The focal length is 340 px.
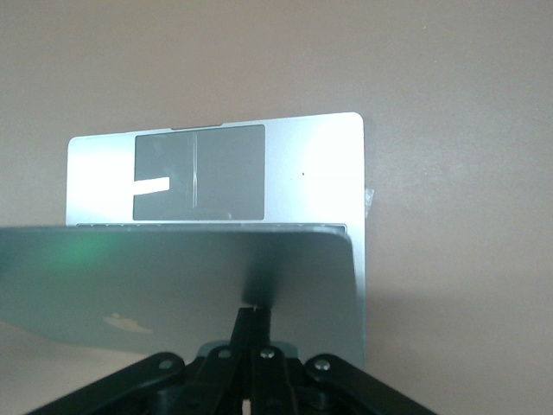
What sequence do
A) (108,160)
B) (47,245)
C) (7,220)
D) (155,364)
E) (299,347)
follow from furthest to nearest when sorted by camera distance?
(7,220)
(108,160)
(299,347)
(47,245)
(155,364)

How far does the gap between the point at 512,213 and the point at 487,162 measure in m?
0.042

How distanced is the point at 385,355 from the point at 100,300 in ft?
0.694

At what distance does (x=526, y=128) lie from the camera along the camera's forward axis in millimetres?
250

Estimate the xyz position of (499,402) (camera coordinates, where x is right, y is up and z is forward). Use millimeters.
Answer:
(161, -141, 241)

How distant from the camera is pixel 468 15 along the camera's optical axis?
0.875 ft

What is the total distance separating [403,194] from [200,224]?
17.8cm

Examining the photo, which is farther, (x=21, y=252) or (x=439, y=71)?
(x=439, y=71)

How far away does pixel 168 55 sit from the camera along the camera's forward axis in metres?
0.339

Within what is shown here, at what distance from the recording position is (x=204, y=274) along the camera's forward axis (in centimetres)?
14.2

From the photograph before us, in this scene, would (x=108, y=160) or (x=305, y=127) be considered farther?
(x=108, y=160)

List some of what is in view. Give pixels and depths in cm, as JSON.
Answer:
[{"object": "lid", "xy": [172, 277], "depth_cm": 15.0}, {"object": "apple logo", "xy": [125, 323], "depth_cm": 23.1}]

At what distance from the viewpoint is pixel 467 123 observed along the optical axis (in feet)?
0.857

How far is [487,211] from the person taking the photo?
25.3 centimetres

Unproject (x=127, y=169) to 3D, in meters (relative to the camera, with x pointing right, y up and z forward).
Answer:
(-0.150, 0.039, 0.331)

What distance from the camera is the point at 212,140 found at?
1.009 ft

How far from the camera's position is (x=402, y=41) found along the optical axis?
27.9cm

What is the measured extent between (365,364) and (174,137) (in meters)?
0.261
